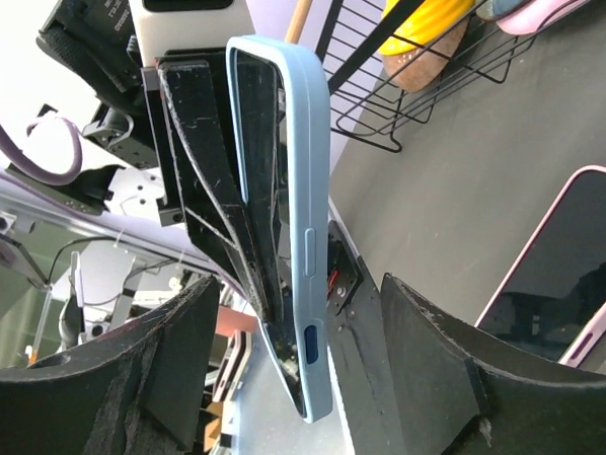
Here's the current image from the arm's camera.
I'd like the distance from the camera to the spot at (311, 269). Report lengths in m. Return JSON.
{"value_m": 0.124}
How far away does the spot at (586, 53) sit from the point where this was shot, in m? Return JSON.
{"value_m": 0.305}
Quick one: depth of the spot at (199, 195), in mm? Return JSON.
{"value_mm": 215}
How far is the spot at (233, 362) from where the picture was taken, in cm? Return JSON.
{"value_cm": 84.3}
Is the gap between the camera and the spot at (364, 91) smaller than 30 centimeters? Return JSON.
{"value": false}
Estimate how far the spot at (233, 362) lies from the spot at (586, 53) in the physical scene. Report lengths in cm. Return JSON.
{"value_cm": 77.8}
